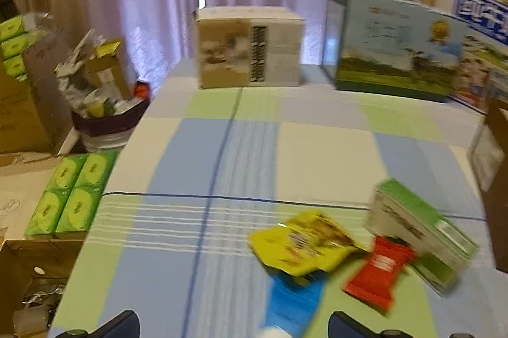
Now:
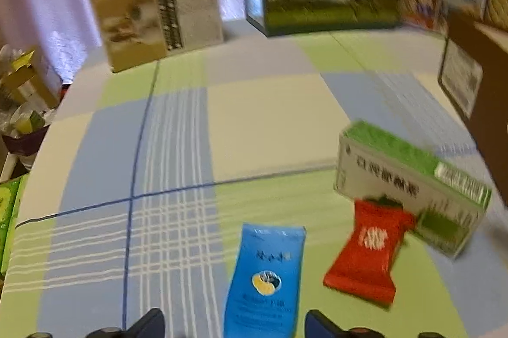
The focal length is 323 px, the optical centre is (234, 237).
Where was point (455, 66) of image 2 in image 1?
[484, 147]
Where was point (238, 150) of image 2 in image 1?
[298, 180]
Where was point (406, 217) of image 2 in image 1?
[409, 253]
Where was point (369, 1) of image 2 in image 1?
[426, 73]
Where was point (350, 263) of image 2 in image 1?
[364, 278]
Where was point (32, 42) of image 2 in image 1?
[117, 33]
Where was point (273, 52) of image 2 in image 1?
[338, 104]
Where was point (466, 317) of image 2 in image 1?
[442, 337]
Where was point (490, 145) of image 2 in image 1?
[495, 217]
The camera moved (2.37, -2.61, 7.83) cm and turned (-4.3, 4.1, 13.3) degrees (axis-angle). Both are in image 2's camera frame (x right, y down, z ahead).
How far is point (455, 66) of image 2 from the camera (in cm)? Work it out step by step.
In image 1: (484, 147)
Lens distortion: too large to triangulate
Estimated depth ≈ 28.9 cm
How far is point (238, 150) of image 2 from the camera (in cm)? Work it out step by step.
In image 1: (298, 180)
Lens distortion: small
Corrected for the turn = (298, 180) rotated by (4.3, -4.1, -13.3) degrees = (258, 145)
Disparity in x = 258 - 238 = 20 px
Pixels from centre = 258 - 234 = 24 px
Depth = (focal length · move right - pixels from centre · move ahead) / disparity = (323 · 2.37 - 24 · 7.83) / 20 = (765.51 - 187.92) / 20 = 577.59 / 20 = 28.9 cm
